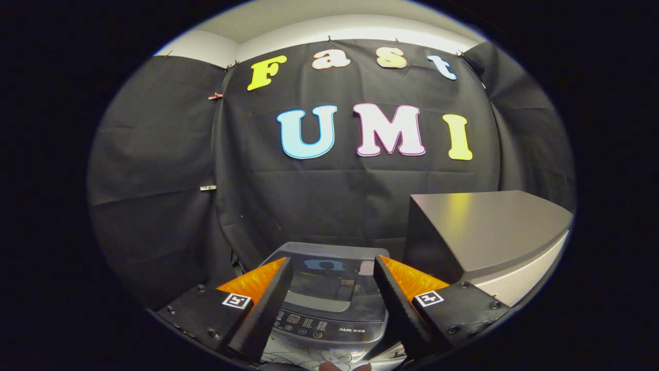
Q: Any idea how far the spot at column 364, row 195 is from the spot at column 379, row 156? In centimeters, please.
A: 22.4cm.
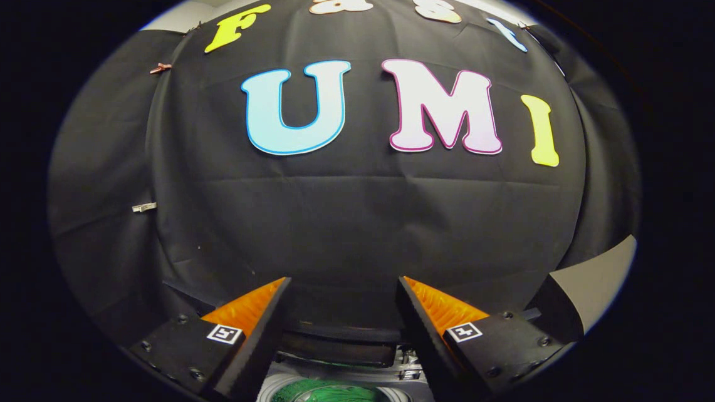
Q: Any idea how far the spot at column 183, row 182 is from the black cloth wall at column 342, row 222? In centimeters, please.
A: 56.1cm.
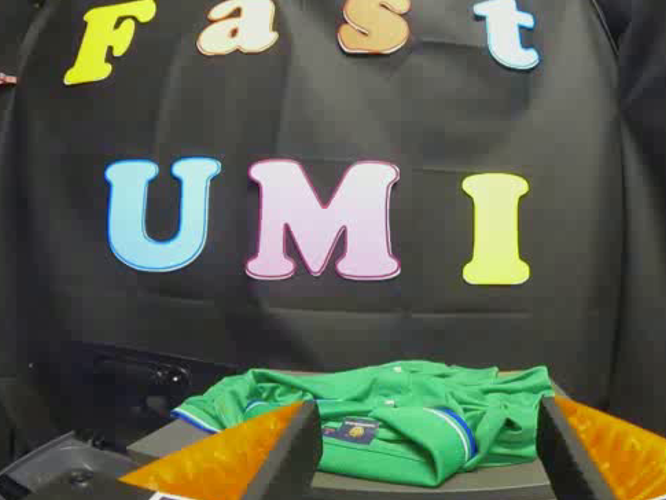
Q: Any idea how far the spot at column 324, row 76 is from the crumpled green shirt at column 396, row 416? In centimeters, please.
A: 99.4cm.
